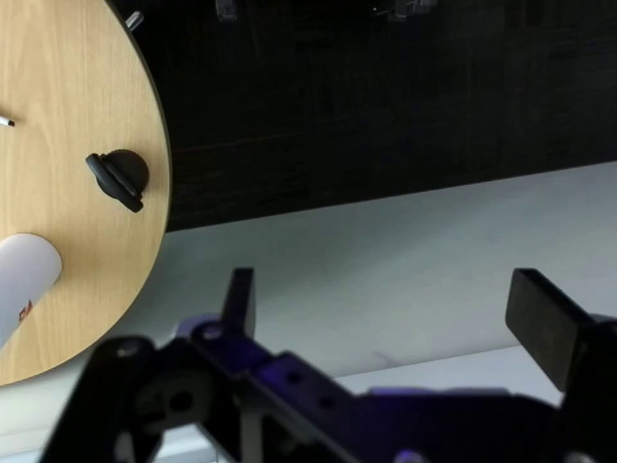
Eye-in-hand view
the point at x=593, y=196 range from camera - 119.7cm
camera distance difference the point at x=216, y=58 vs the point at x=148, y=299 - 36.1cm
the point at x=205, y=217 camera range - 148.0cm
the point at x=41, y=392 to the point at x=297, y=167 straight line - 95.1cm
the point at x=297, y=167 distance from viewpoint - 148.0cm
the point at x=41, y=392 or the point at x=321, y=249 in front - the point at x=41, y=392
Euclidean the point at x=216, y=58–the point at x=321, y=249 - 66.0cm
